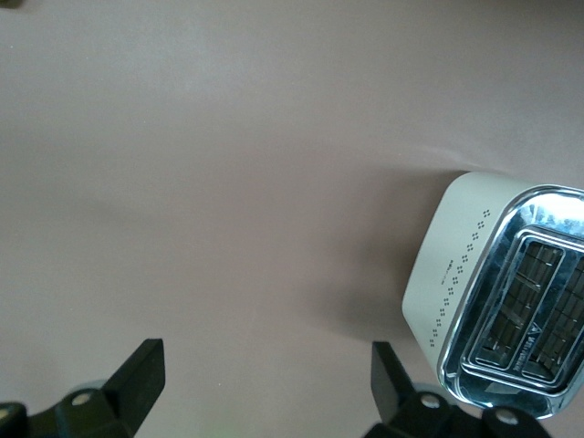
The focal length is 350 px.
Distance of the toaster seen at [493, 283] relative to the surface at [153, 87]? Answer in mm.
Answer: Roughly 489mm.
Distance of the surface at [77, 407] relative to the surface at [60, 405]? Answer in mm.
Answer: Roughly 5mm.
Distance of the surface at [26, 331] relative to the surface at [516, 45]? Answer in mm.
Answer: Roughly 860mm.
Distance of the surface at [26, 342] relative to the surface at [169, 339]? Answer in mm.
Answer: Roughly 246mm.
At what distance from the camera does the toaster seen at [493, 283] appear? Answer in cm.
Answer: Roughly 35cm.
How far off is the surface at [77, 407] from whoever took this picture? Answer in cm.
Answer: Roughly 10cm.
